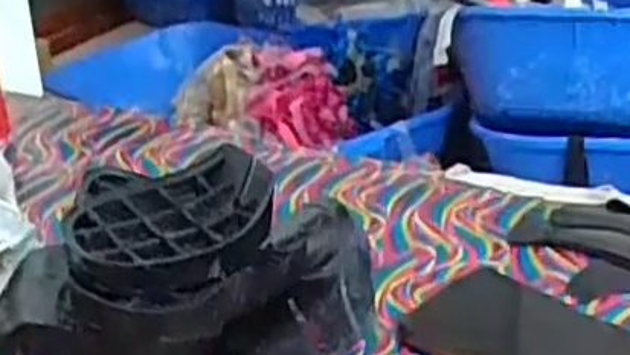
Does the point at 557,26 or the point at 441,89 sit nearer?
the point at 557,26

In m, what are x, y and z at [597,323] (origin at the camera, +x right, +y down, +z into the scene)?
(0.144, 0.075, 0.514)

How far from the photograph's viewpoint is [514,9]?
1815mm

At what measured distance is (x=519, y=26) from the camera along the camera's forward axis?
1.79m

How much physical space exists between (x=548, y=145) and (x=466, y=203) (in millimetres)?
1128

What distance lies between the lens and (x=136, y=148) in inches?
31.03

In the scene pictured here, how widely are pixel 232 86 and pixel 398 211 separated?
141.5 centimetres

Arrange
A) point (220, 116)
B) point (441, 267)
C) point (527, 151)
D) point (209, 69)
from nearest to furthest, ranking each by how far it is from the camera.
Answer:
point (441, 267)
point (527, 151)
point (220, 116)
point (209, 69)

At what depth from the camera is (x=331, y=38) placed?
2.68 metres

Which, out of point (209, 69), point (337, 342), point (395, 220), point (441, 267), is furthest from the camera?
point (209, 69)

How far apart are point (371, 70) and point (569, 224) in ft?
5.51

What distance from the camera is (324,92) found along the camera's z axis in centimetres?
209.5

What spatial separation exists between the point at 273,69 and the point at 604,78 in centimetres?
70.8

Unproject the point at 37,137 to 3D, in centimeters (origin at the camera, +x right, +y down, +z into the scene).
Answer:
(-22.6, -3.2, 80.7)

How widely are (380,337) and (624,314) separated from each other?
0.436ft

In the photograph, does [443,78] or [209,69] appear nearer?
[443,78]

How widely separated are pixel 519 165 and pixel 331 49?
98.3 cm

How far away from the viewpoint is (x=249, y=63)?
2144 millimetres

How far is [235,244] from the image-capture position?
49.6 cm

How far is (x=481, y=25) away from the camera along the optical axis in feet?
5.89

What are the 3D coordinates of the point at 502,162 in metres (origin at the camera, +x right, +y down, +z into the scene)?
(0.344, -0.028, 1.838)

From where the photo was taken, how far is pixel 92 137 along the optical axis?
2.631ft

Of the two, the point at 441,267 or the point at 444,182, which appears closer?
the point at 441,267
